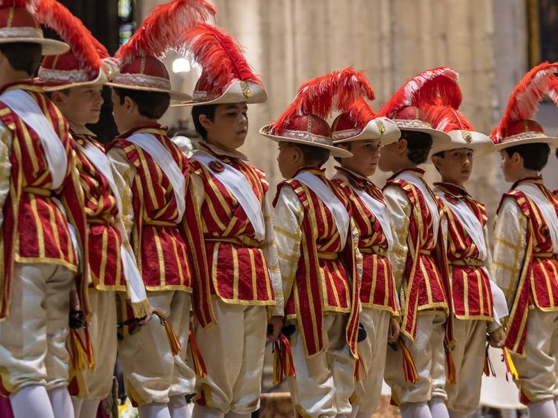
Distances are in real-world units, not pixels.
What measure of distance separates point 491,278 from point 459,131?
73cm

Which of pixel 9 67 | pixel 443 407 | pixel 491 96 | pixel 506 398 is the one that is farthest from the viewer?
pixel 491 96

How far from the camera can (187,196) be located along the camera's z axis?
11.0 m

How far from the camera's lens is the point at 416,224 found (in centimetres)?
1304

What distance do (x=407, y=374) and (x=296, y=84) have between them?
409 inches

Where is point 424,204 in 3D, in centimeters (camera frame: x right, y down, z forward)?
(65, -2, 1311)

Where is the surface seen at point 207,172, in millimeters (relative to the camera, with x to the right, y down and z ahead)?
(-273, -137, 11115)

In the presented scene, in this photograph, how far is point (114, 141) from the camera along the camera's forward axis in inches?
428

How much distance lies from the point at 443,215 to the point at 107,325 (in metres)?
3.50

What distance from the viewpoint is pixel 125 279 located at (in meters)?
10.1

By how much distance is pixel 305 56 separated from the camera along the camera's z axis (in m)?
22.9

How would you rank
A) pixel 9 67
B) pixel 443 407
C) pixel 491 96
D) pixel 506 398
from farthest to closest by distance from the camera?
pixel 491 96
pixel 506 398
pixel 443 407
pixel 9 67

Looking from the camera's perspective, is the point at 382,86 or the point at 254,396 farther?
the point at 382,86

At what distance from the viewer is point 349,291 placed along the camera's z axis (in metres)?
12.1

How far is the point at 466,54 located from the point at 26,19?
13.6m

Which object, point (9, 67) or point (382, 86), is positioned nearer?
point (9, 67)

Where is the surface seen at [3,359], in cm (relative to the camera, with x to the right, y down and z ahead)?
(-88, 48, 929)

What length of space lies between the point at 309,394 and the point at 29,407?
99.3 inches

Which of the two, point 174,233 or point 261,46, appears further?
point 261,46

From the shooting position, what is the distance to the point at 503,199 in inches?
562

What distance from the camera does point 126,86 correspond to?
10904 mm

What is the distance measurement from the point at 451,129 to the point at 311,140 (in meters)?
1.72

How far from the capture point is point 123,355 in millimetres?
10484
